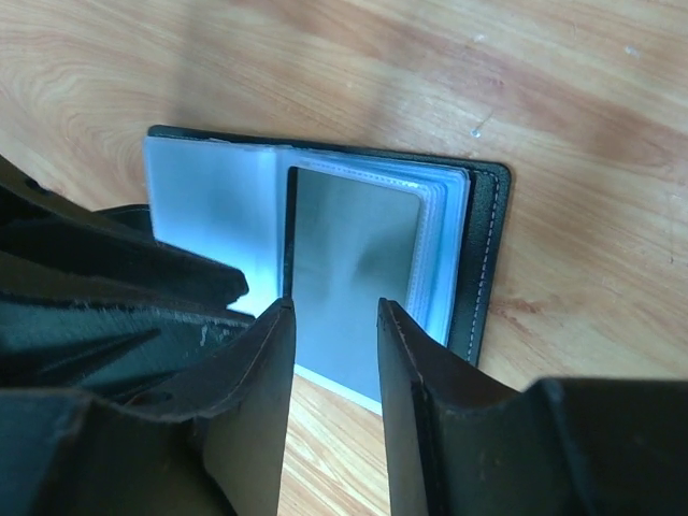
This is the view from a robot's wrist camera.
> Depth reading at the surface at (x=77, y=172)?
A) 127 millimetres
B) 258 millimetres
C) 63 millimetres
B) 258 millimetres
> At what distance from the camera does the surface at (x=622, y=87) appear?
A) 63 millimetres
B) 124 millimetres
B) 124 millimetres
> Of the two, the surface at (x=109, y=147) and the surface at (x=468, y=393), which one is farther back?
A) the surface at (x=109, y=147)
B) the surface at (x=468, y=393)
A) the surface at (x=109, y=147)
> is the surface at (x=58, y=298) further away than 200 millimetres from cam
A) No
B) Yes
A) No
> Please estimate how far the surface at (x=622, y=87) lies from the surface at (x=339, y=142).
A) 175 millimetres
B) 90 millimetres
B) 90 millimetres
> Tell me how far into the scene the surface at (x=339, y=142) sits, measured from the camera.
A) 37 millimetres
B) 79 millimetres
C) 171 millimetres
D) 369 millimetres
C) 171 millimetres
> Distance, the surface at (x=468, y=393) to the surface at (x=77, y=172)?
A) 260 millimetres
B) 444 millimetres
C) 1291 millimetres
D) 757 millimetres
A) 260 millimetres
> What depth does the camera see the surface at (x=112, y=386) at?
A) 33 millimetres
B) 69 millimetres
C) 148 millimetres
C) 148 millimetres
